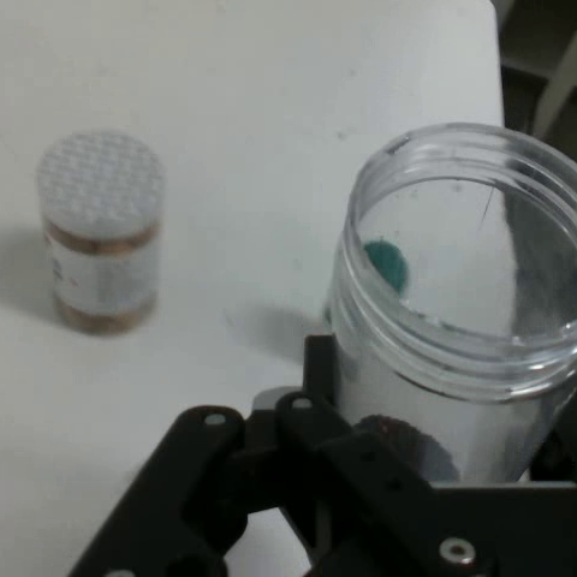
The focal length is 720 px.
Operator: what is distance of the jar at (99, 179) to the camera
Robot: Roughly 376 mm.
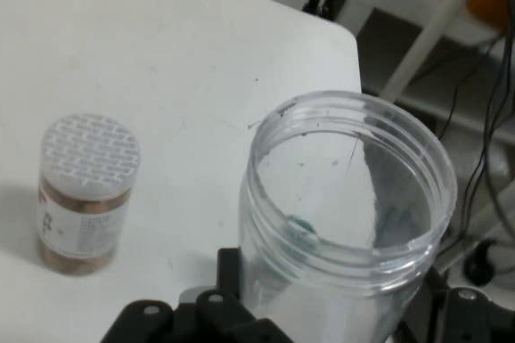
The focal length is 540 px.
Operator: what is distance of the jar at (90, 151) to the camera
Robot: Roughly 354 mm.
